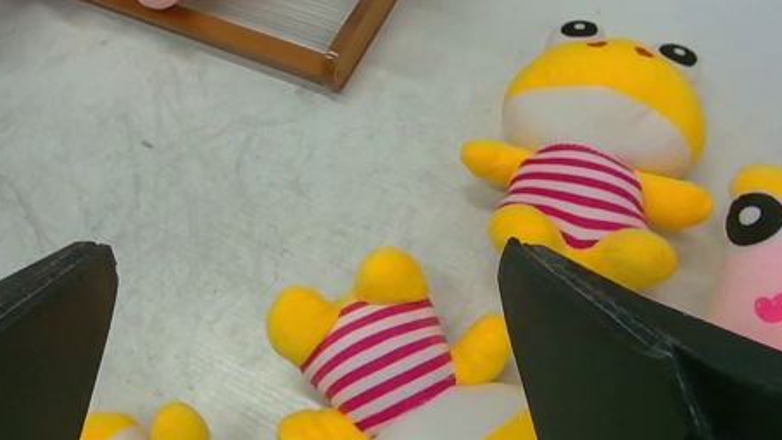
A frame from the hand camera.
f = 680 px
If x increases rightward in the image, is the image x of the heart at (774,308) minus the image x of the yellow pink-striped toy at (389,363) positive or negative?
positive

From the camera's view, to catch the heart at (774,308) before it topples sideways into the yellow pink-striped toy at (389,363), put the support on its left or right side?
left

